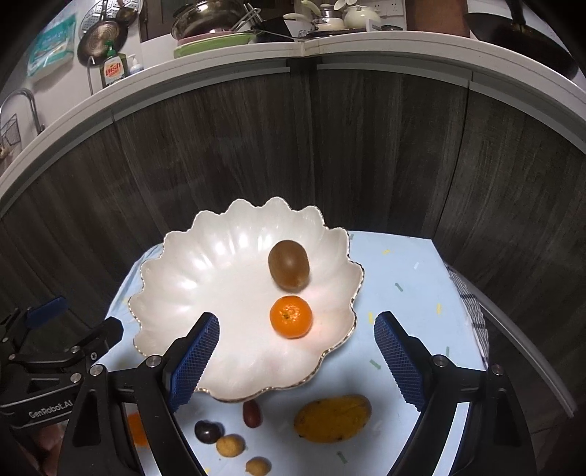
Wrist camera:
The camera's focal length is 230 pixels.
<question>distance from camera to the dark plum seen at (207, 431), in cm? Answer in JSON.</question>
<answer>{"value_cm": 16.0}</answer>
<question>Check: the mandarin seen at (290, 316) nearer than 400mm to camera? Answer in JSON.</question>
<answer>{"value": true}</answer>
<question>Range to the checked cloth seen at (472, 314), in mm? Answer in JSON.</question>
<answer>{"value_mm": 236}</answer>
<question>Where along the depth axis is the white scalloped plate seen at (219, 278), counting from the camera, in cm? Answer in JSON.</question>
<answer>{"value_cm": 32.1}</answer>
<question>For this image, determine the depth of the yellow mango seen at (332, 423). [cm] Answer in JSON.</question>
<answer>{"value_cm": 15.6}</answer>
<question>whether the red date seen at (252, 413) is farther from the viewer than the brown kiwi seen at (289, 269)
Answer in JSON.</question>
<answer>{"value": false}</answer>
